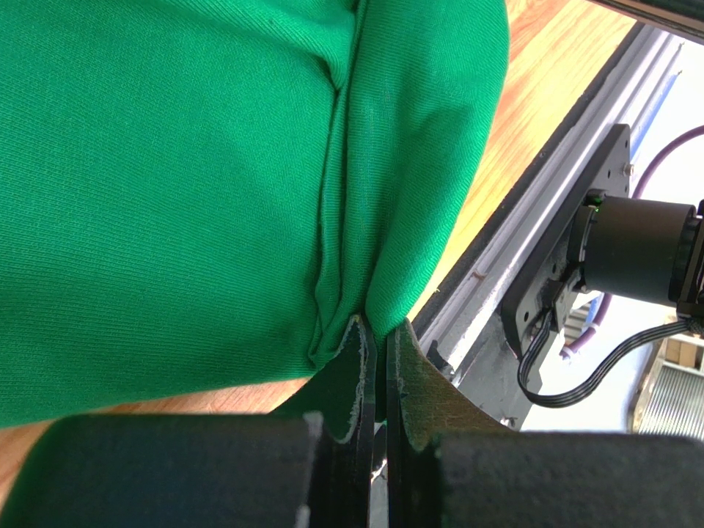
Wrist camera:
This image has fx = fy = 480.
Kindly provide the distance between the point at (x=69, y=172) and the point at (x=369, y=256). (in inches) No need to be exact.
approximately 3 inches

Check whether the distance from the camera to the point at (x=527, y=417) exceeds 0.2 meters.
yes

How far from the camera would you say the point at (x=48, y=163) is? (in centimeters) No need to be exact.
approximately 9 centimeters

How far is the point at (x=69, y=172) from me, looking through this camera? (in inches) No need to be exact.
approximately 4 inches

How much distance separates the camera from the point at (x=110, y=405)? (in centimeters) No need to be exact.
approximately 11 centimeters

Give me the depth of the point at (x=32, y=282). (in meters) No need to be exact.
approximately 0.09 meters

